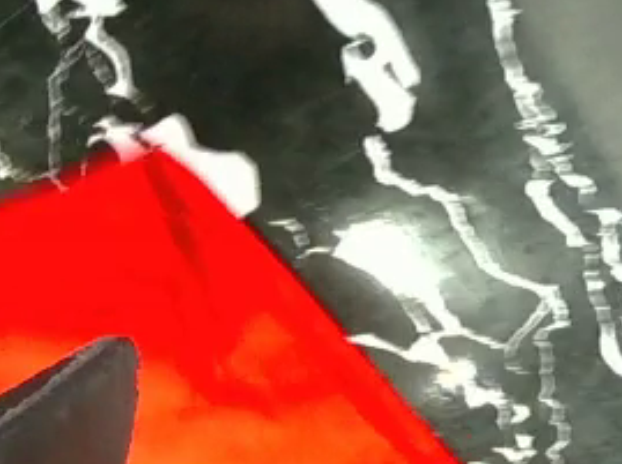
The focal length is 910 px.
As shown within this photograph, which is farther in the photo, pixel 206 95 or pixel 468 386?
pixel 468 386

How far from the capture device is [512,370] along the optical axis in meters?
0.243

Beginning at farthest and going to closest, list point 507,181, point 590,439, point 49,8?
1. point 590,439
2. point 507,181
3. point 49,8

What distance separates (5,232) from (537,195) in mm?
130

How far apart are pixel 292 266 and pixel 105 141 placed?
0.176 ft

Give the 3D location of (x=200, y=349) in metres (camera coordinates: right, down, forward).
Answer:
(-0.028, 0.030, 0.233)

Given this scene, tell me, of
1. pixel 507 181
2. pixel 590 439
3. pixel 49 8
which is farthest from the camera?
pixel 590 439

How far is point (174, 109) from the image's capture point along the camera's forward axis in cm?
21.5

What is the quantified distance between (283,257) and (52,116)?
63mm

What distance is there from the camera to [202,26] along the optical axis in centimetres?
21.0

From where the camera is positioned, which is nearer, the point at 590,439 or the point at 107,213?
the point at 107,213

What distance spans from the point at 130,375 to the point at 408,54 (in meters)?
0.105

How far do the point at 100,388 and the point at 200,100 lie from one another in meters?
0.096

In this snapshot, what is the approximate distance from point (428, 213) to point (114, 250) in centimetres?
7.7

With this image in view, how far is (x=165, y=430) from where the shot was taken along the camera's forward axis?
238mm

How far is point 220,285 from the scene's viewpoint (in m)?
0.228

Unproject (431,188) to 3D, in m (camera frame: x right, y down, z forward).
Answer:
(0.030, -0.011, 0.226)

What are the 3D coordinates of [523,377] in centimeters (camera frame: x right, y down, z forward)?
(5.8, 4.0, 24.3)

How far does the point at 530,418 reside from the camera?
24.8cm

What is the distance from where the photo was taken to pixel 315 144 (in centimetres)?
22.0

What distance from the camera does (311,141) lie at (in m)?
0.220

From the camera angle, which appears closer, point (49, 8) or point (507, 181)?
point (49, 8)

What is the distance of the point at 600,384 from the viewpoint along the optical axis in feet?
0.809
